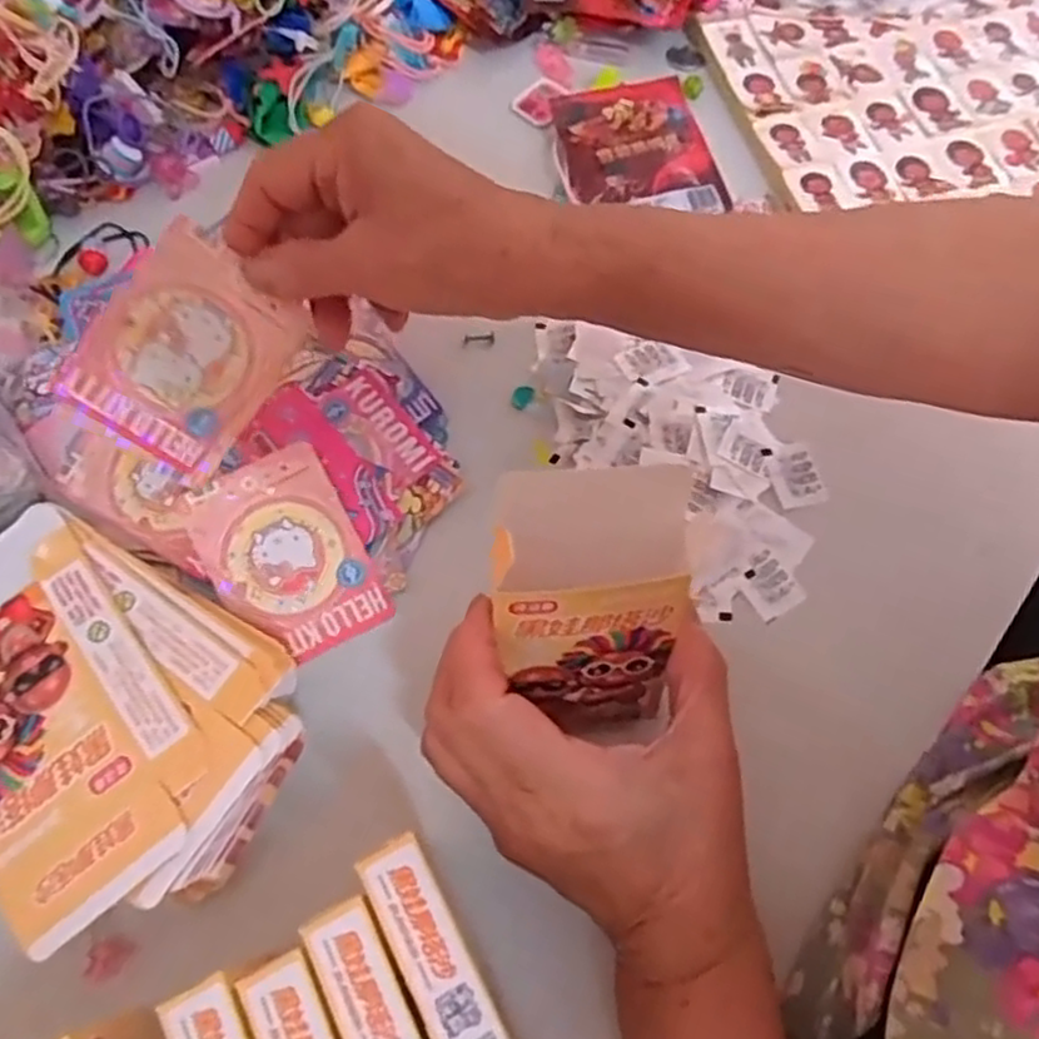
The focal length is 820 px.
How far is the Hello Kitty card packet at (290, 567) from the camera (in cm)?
35.2
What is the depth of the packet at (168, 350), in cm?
32.8
